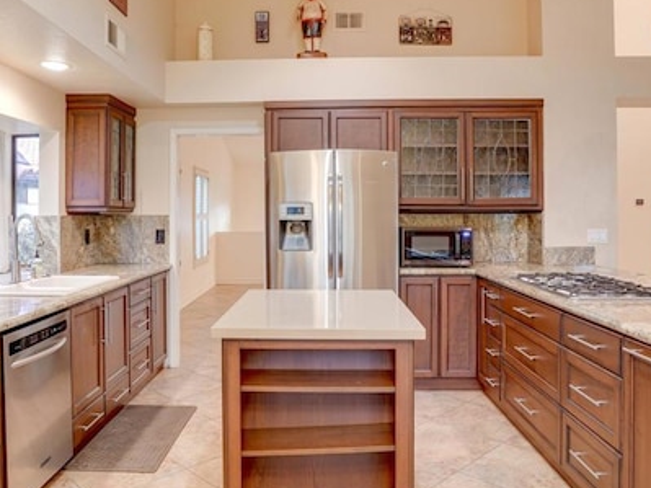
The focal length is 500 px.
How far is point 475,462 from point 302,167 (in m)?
2.16

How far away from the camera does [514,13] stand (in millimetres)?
4254

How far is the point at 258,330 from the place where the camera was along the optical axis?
175cm

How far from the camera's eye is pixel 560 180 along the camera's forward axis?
12.9 feet

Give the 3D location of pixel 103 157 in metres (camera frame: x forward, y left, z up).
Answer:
(3.53, 1.61, 0.63)

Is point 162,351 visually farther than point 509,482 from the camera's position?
Yes

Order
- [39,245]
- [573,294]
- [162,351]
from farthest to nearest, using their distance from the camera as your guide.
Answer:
[162,351], [39,245], [573,294]

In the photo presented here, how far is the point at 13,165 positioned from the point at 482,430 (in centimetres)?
357

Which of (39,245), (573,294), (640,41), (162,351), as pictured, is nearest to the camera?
(573,294)

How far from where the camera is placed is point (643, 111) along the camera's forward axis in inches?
294

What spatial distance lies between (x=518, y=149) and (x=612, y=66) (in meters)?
0.95

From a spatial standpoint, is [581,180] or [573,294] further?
[581,180]

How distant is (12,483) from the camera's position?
6.74ft

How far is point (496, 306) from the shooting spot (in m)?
3.38

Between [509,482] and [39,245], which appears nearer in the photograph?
[509,482]

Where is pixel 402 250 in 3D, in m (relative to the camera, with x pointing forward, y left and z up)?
(3.87, -0.58, -0.05)

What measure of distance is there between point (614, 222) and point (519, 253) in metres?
0.71

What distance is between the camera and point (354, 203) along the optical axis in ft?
11.9

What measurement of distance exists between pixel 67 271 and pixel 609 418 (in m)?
3.33

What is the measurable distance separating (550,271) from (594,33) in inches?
75.9

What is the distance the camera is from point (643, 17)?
23.9 ft

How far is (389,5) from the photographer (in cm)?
425

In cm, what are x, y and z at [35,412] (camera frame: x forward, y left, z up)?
(220, 130, -75)
